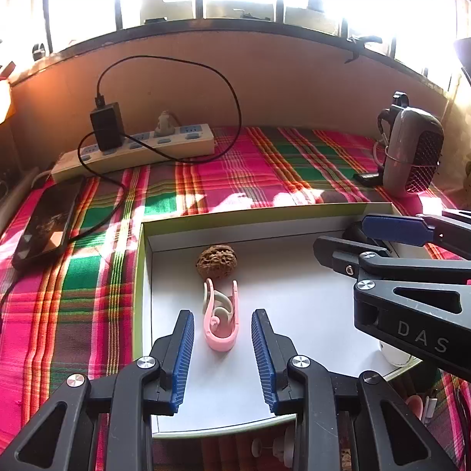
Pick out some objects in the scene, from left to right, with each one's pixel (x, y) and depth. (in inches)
black smartphone: [45, 236]; 7.9 in
black power adapter: [106, 121]; 10.4 in
white plug: [164, 128]; 12.2 in
white power strip: [191, 141]; 11.8 in
brown walnut: [216, 262]; 6.4 in
pink plastic clip: [221, 322]; 5.7 in
shallow white box: [278, 271]; 7.3 in

